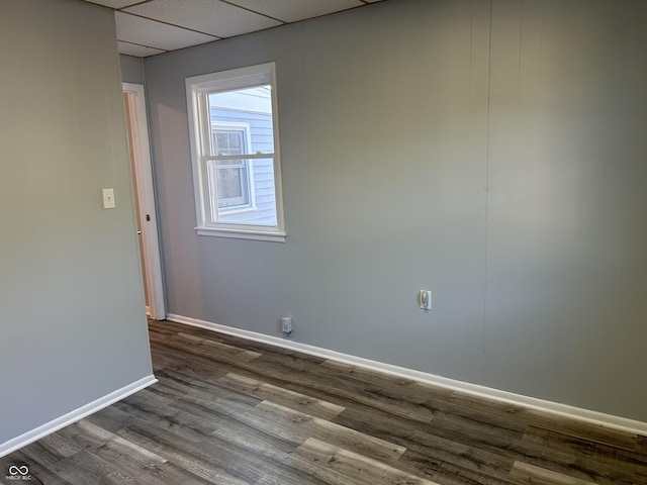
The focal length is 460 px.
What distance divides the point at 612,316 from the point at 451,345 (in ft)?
2.98

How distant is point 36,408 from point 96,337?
18.9 inches

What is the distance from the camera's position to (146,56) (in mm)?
3969

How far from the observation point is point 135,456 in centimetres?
240

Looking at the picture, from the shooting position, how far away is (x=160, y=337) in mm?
4027

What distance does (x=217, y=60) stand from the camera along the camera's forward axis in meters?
3.61

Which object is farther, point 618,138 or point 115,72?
point 115,72

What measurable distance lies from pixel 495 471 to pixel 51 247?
2.60m

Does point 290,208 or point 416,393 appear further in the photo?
point 290,208

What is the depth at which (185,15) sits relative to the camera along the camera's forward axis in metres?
2.93

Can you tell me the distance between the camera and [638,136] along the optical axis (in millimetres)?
2242

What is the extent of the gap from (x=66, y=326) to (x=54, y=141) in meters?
1.06

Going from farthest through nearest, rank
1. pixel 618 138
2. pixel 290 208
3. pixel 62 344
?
pixel 290 208
pixel 62 344
pixel 618 138

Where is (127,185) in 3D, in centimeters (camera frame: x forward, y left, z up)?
(296, 125, 36)

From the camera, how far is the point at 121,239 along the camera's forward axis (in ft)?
9.71

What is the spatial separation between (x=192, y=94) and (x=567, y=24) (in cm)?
274

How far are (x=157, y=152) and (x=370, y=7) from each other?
2295 millimetres

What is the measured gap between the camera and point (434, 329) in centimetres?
300

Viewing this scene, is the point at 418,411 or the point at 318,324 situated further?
the point at 318,324

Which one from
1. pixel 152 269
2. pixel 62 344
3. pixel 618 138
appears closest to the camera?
pixel 618 138

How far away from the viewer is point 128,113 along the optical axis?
4.18 meters

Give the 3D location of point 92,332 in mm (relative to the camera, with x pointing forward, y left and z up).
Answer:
(2850, 1417, -555)

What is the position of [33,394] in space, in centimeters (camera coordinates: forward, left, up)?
(258, 161, -84)
